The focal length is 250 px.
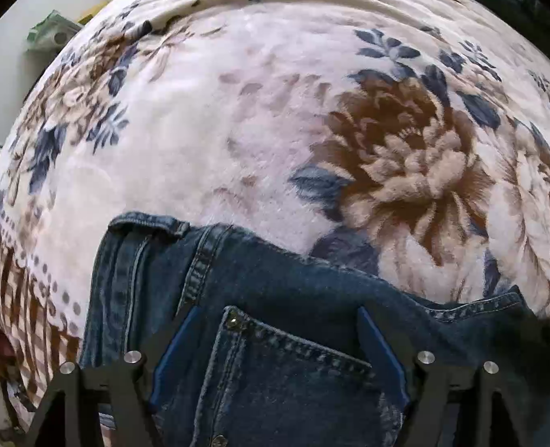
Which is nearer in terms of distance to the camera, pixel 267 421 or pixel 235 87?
pixel 267 421

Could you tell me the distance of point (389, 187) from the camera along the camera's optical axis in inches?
5.87

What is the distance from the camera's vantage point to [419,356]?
0.213ft

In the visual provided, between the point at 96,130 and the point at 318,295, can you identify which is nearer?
the point at 318,295

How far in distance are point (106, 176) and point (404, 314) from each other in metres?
0.235

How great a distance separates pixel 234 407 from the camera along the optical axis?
0.097 meters

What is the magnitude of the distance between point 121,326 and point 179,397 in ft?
0.172

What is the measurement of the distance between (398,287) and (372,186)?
66 mm

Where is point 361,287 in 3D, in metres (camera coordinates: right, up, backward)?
(0.041, -0.030, -0.109)

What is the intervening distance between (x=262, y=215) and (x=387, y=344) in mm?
105

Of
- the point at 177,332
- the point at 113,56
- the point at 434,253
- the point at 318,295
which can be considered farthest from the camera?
the point at 113,56

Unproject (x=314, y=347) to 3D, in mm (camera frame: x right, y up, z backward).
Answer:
(18, -57, -103)

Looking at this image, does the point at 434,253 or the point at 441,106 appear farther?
the point at 441,106

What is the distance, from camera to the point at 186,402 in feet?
0.324

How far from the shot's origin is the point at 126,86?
0.203m

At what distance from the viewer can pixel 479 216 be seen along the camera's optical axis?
0.446 ft

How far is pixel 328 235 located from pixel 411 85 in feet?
0.508

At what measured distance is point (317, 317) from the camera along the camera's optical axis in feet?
0.346

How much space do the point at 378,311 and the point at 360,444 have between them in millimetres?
80

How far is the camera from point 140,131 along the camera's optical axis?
181mm

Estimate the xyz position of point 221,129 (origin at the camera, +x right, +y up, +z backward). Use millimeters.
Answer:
(-40, 71, -173)

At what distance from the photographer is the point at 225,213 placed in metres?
0.157

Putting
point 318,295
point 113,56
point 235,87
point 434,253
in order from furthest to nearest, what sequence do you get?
1. point 113,56
2. point 235,87
3. point 434,253
4. point 318,295
